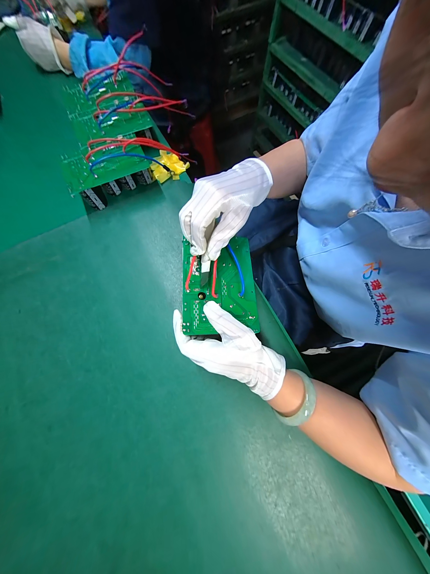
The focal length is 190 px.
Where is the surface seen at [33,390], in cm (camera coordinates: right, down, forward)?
(-28.7, 16.4, 29.3)

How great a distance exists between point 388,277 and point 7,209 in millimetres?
908

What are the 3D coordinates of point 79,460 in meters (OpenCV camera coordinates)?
(-0.193, 0.246, 0.263)

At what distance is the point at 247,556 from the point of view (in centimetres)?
23.6

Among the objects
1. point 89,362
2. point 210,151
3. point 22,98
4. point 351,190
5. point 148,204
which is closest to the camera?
point 351,190

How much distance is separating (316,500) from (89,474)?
314 millimetres

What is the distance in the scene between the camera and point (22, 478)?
262 millimetres

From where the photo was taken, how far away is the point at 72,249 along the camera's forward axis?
0.371 m

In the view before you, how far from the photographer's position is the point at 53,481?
0.847ft

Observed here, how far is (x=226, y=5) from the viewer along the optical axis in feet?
2.867

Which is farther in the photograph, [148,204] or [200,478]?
[148,204]

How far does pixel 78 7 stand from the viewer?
1.857ft

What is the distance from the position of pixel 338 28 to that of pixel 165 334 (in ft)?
3.616

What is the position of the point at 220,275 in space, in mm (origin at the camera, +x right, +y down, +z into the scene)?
(9, -18, 286)

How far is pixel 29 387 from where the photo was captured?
295mm

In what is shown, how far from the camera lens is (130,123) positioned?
15.81 inches

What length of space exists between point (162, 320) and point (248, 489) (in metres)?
0.271

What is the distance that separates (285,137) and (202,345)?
1.201 m

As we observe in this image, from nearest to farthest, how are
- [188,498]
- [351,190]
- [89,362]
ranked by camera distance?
[351,190], [188,498], [89,362]

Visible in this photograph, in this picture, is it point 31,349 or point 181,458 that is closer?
point 181,458

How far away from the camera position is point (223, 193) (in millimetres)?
220

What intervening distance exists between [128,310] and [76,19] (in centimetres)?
94.7

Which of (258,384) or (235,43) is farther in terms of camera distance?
(235,43)
